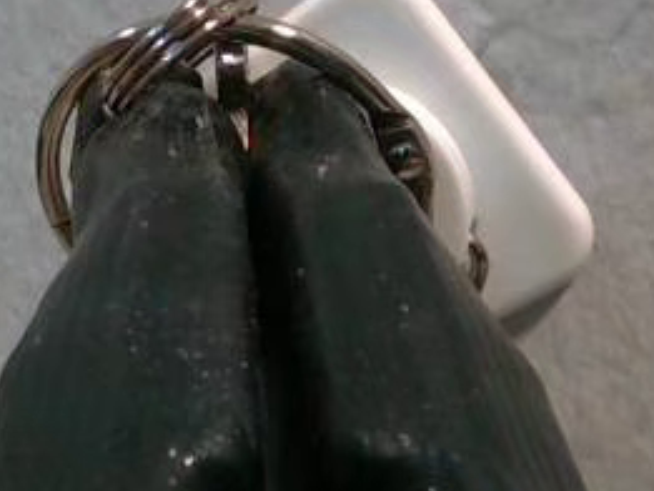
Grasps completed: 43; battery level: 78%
<question>How much is the distance from the surface at (186,73) to the surface at (324,181) in cm?</question>
<answer>2.9</answer>
<question>How much more distant from the viewpoint is the surface at (121,18) than the surface at (324,181) in cm?</question>
<answer>2.5</answer>
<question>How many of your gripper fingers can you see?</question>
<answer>I can see two of my gripper fingers.</answer>
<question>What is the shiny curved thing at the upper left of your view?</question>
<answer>A metal ring</answer>
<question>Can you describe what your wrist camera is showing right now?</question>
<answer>My two dark gripper fingers reach up from the bottom of the view, close together, with shiny metal rings around their tips. Behind them is a white plate with rounded corners. The background is a plain grey surface.</answer>
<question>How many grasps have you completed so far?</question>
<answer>I have completed 43 grasps.</answer>
